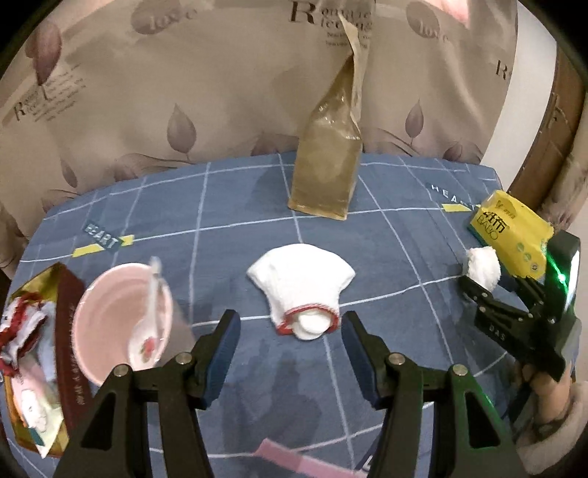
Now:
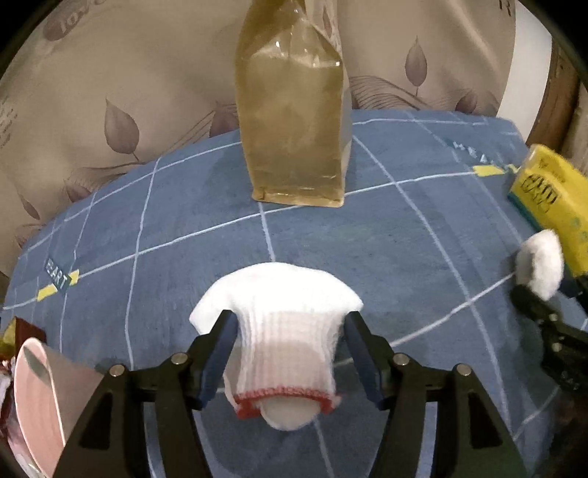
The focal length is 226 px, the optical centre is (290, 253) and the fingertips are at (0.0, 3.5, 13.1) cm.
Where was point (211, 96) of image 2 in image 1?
[259, 125]
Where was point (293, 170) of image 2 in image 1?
[320, 193]
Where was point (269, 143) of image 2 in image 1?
[310, 174]
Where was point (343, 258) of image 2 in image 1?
[344, 248]
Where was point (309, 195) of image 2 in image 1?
[325, 210]
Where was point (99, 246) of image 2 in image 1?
[156, 220]
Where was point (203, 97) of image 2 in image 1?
[253, 125]
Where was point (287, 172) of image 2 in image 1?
[316, 193]
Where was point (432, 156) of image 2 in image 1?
[412, 194]
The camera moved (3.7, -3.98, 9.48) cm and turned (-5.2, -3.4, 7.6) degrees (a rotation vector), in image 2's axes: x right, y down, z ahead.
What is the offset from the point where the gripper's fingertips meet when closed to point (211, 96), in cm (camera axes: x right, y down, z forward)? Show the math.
In image 1: (259, 125)
Lens distortion: too large to triangulate
Estimated depth ~ 21.9 cm
Right of the camera ~ -9.8 cm
Down from the camera ~ -19.6 cm
Offset = (right, down, depth) - fingertips = (-9.8, -19.6, 21.9) - (0.0, 3.5, 13.1) = (-9.8, -23.1, 8.8) cm
If I closed now, would that point be between the fingertips? no
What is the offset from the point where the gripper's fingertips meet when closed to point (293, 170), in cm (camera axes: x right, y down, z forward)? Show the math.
In image 1: (320, 193)
Lens distortion: small
With the camera's turn undone = (320, 193) rotated by (5.2, 3.4, -7.6) degrees = (325, 165)
Parallax in x = 325 - 293 = 32 px
Pixels from centre = 325 - 290 = 35 px
Depth = (focal length * move right - pixels from centre * move ahead) / parallax = (226 * 3.7 - 35 * 9.48) / 32 = (836.2 - 331.8) / 32 = 504.4 / 32 = 15.8 cm
Right of the camera ~ 0.3 cm
Down from the camera ~ -6.1 cm
Offset = (right, down, depth) - fingertips = (0.3, -6.1, 15.8) - (0.0, 3.5, 13.1) = (0.3, -9.6, 2.7) cm
If I closed now, would that point be between the fingertips? no
